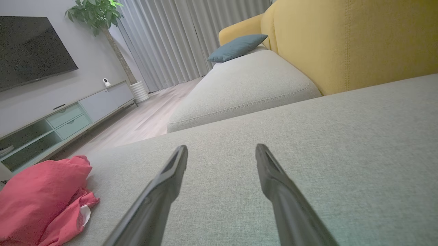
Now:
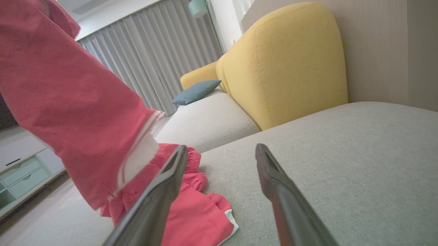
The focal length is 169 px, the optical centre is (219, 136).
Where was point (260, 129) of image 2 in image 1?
[322, 93]
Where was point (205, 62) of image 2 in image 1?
[248, 15]
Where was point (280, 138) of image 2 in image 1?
[383, 102]
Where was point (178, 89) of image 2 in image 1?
[215, 46]
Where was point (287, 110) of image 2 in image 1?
[377, 69]
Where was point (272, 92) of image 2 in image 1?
[362, 37]
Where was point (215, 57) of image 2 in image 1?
[260, 9]
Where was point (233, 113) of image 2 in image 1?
[286, 71]
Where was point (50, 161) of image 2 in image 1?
[91, 109]
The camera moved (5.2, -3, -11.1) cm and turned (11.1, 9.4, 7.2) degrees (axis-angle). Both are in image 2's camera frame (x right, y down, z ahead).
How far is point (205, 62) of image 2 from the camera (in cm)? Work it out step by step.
Same point in image 1: (248, 15)
Lens distortion: small
Corrected for the turn = (248, 15) rotated by (-11.1, -9.4, -7.2) degrees = (207, 59)
Parallax in y = 59 − 62 = -3 px, too small to triangulate
Depth by eye ≈ 349.0 cm
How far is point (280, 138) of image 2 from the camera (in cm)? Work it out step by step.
Same point in image 1: (383, 102)
Lens distortion: too large to triangulate
Depth by eye ≈ 39.5 cm
